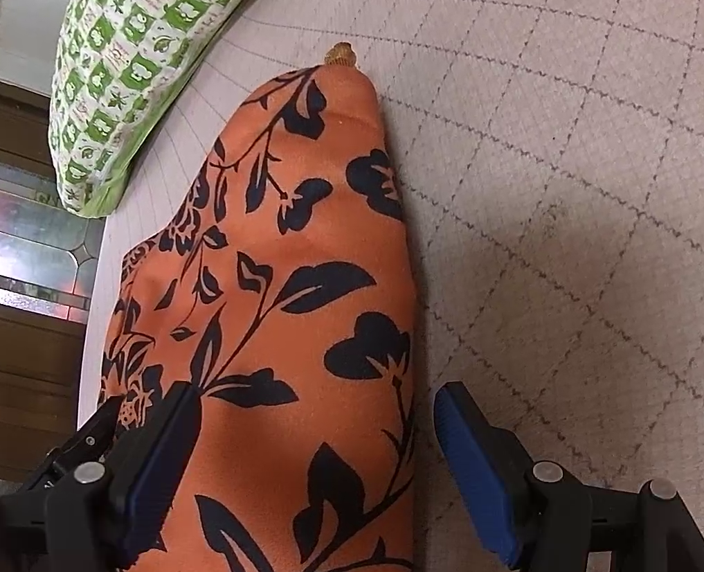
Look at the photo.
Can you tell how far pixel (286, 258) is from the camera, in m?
0.151
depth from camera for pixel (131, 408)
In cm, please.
18.2
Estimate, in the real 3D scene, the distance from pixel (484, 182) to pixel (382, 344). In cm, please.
7.2
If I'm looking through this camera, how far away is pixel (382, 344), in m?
0.127
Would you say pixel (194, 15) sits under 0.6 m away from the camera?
Yes
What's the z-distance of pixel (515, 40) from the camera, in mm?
147
